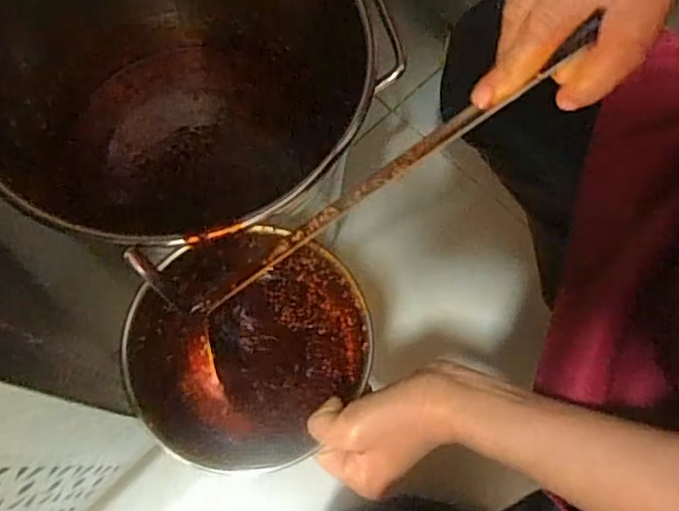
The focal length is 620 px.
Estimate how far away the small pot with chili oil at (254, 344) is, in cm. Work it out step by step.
Endpoints: (120, 349), (373, 349)
True size ≈ 17.7 cm
Apparent size = 373 - 120 = 253 px
Depth = focal length · true size / apparent size = 620 · 17.7 / 253 = 43.4 cm
